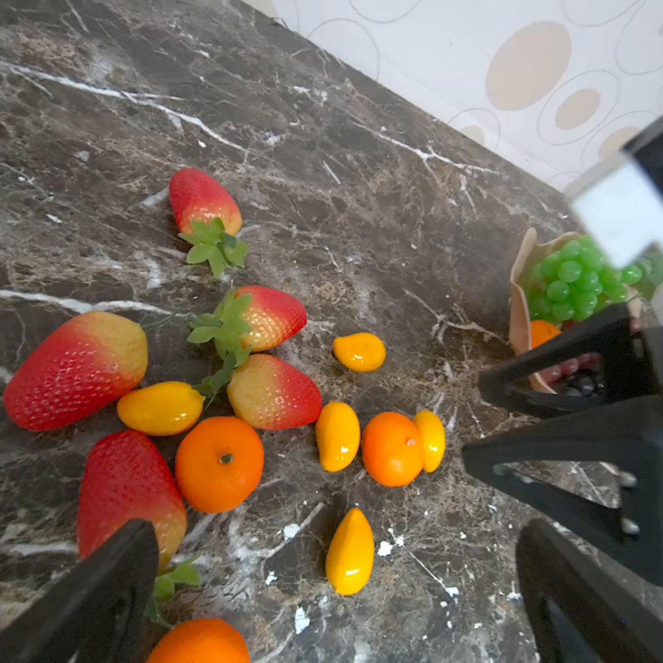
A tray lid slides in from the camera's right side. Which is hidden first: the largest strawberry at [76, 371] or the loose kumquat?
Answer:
the loose kumquat
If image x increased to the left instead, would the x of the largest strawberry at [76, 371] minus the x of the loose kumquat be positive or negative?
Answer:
positive
